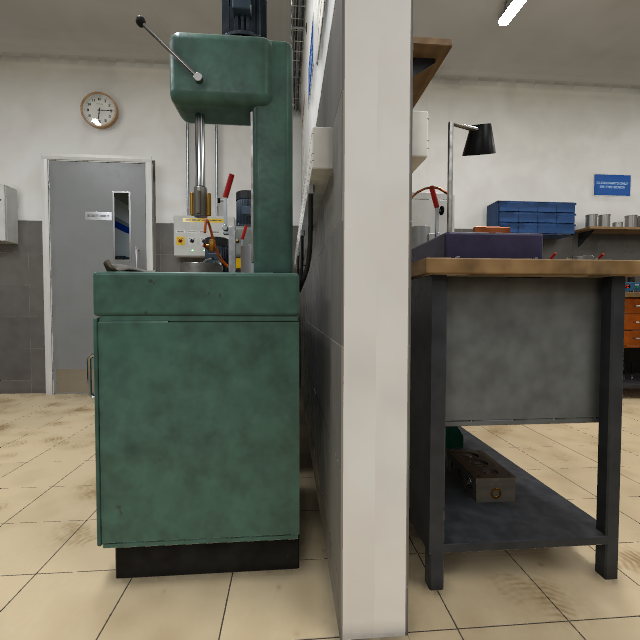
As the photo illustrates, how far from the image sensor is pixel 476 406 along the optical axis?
42.08 inches

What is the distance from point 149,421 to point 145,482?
0.167 m

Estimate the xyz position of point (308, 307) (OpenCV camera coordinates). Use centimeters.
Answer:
(-6.5, -7.1, 218.2)

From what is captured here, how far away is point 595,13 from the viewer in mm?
2788

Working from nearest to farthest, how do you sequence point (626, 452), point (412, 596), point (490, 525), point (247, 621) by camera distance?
point (247, 621) < point (412, 596) < point (490, 525) < point (626, 452)

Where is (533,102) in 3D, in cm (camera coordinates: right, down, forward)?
(203.5, -207.3, 366.3)

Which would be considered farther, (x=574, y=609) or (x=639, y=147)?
(x=639, y=147)

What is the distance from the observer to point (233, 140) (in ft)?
11.297

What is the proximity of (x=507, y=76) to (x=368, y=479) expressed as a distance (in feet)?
13.379

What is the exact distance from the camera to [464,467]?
52.02 inches

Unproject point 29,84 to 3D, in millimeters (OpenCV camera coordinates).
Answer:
(-2485, -2014, 3287)

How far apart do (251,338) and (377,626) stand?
0.745 meters

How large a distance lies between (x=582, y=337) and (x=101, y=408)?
1.343m

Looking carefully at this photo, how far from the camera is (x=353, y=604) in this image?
0.871 meters

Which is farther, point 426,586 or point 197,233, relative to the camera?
point 197,233

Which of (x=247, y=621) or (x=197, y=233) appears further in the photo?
(x=197, y=233)

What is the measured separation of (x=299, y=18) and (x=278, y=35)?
802mm

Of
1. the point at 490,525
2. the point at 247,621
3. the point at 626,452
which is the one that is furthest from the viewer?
the point at 626,452

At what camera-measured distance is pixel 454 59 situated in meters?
3.306

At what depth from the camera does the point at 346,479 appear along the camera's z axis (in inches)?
33.88

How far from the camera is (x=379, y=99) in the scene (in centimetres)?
83.9

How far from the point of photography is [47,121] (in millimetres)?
3309

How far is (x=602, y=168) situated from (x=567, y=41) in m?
1.265
